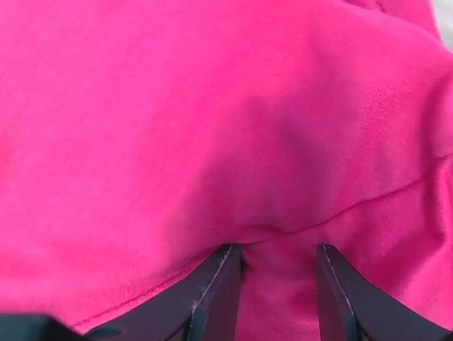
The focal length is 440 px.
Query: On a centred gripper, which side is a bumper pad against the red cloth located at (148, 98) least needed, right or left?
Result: Right
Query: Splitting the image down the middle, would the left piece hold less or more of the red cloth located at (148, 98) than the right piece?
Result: More
